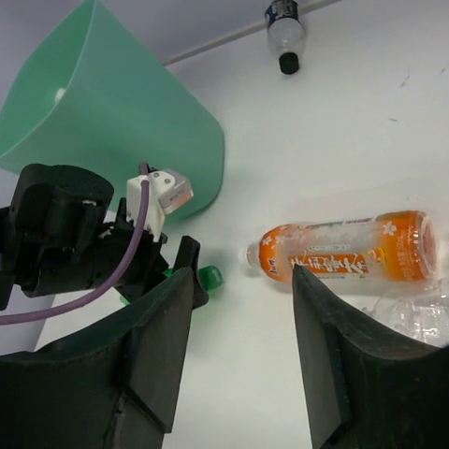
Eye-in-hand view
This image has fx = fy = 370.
The longest measurement of the orange bottle at column 389, row 247 is around 20.4 cm.
The span of the orange bottle at column 389, row 247 from edge to edge is 5.4 cm.
Relative to the camera, the orange bottle at column 389, row 247 sits at a depth of 31.9 cm.
